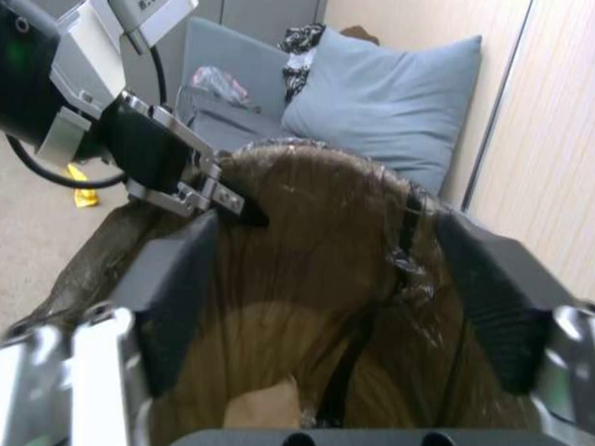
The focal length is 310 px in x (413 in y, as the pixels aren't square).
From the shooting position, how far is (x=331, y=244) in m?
0.244

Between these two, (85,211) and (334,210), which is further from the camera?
(85,211)

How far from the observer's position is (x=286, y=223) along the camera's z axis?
0.789 feet

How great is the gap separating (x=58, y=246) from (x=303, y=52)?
1.376 meters

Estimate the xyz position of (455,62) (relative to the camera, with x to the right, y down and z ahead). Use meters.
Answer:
(0.497, -0.380, 0.969)

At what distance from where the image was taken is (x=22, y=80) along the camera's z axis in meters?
0.159

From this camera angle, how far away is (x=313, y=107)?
3.809 feet

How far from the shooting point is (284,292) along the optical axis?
26.9 centimetres

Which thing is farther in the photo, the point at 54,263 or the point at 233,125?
the point at 233,125

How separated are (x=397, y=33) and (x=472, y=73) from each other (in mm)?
427

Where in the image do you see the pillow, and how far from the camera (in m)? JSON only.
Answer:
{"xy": [391, 100], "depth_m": 1.025}

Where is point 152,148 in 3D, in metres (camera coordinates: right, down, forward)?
(-0.086, -0.033, 0.185)

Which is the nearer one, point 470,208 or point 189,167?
point 189,167

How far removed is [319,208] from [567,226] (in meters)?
0.825

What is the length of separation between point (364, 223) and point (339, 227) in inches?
0.74

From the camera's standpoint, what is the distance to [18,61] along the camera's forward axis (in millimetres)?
156

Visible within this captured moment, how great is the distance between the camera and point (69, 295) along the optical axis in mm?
177

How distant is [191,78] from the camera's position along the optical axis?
61.65 inches
